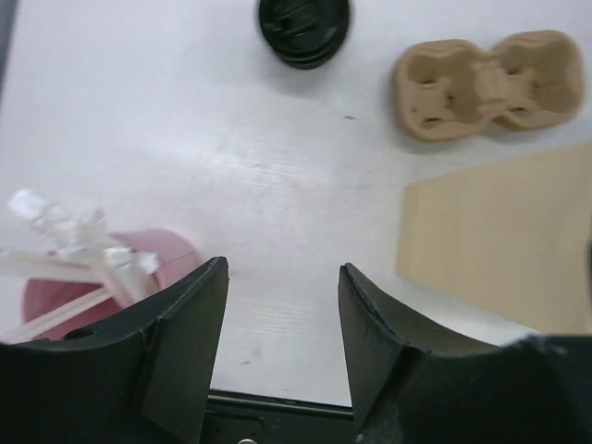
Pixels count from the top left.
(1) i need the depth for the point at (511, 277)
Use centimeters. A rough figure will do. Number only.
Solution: 24
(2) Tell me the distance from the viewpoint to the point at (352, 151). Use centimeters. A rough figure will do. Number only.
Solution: 44
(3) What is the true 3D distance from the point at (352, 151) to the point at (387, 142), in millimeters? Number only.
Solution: 44
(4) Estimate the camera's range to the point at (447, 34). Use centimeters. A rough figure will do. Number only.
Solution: 45
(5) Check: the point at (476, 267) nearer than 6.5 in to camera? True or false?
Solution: false
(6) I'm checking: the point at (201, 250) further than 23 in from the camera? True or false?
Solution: false
